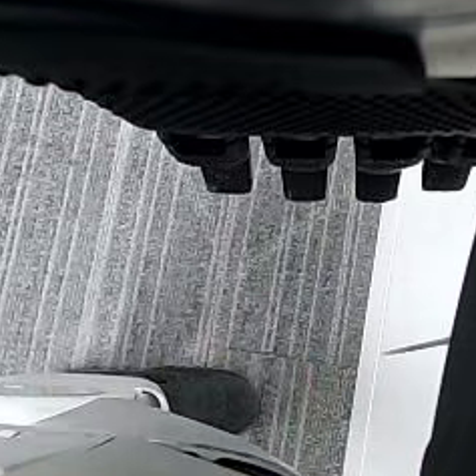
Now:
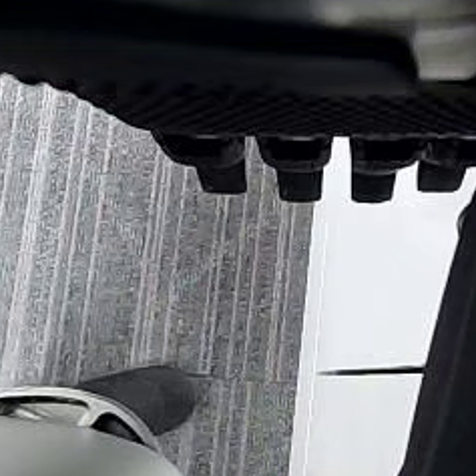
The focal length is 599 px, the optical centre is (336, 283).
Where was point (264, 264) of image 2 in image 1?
[331, 247]
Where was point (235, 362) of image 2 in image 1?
[298, 342]
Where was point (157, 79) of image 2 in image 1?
on the gripper
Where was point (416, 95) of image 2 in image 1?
on the gripper
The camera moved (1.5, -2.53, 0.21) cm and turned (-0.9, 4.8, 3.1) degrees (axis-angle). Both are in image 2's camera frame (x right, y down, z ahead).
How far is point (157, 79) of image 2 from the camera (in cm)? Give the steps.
Same point in image 1: it moves with the camera, so can't triangulate
Depth by eye ≈ 6.0 cm
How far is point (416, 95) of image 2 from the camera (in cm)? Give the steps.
Same point in image 1: it moves with the camera, so can't triangulate
Depth by eye ≈ 6.0 cm
